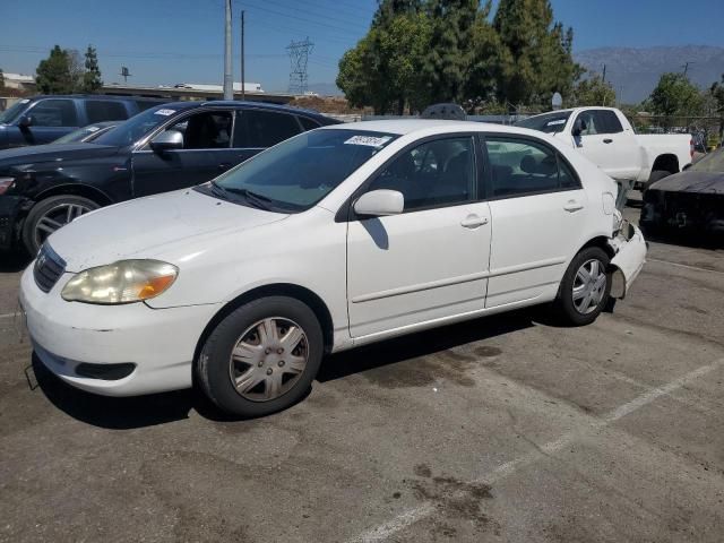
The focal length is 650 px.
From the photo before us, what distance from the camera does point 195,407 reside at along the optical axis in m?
3.62

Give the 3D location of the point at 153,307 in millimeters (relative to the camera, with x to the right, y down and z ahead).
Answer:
(-998, 170, 3096)

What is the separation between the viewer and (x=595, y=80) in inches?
1858

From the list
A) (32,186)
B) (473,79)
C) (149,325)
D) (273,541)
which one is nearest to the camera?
(273,541)

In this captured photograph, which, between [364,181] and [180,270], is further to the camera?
[364,181]

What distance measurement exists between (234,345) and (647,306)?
165 inches

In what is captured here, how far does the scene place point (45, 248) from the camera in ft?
12.0

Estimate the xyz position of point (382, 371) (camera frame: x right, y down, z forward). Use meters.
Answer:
(0.14, 0.66, 4.24)

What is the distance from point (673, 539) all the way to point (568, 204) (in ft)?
8.72

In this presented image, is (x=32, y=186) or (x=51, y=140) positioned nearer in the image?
(x=32, y=186)

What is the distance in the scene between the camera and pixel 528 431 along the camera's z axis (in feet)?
11.5

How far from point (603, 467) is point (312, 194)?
2140mm

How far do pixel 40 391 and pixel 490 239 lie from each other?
9.52 feet

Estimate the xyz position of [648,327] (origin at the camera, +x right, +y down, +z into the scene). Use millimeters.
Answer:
(2360, 461, 5328)

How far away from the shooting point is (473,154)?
4.36 metres

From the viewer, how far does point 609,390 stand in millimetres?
4059

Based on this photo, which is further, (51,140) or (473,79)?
(473,79)

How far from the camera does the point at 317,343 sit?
11.8 feet

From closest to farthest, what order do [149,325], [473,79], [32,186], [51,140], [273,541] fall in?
1. [273,541]
2. [149,325]
3. [32,186]
4. [51,140]
5. [473,79]

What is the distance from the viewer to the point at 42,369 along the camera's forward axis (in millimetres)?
3986

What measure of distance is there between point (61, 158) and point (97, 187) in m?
0.43

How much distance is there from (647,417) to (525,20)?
37.0 m

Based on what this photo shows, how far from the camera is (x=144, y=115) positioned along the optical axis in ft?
23.5
